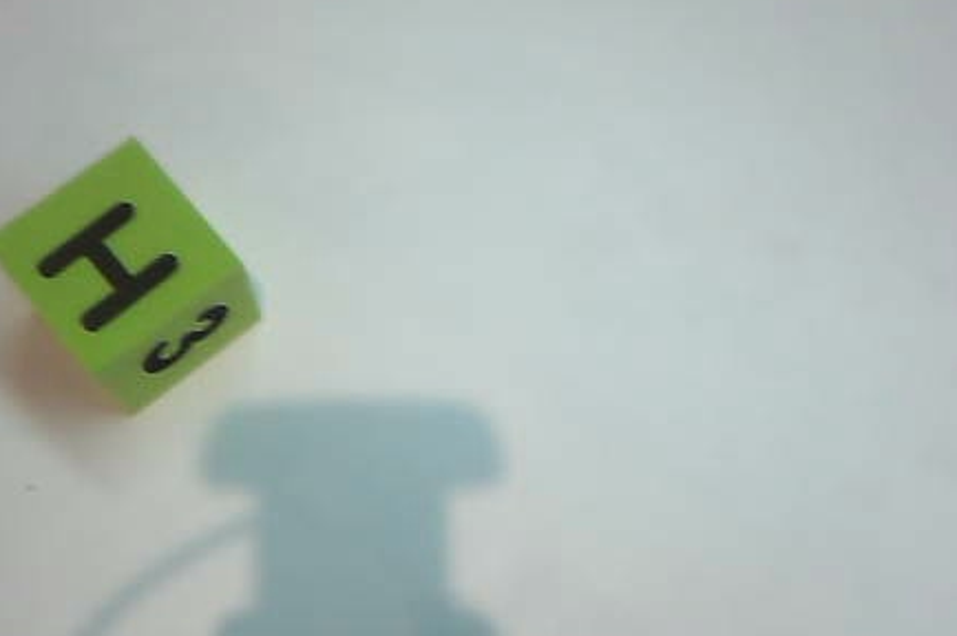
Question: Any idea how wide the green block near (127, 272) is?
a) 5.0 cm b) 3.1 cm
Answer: a

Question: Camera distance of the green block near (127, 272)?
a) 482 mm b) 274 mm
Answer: b

